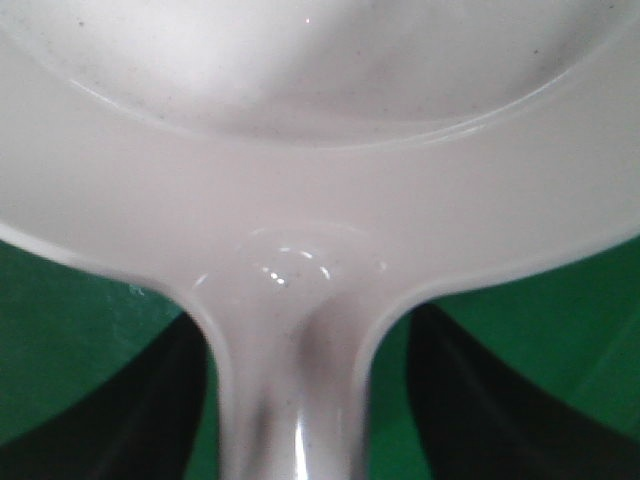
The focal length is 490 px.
end effector lateral offset to the handle near (290, 399): left 4 mm
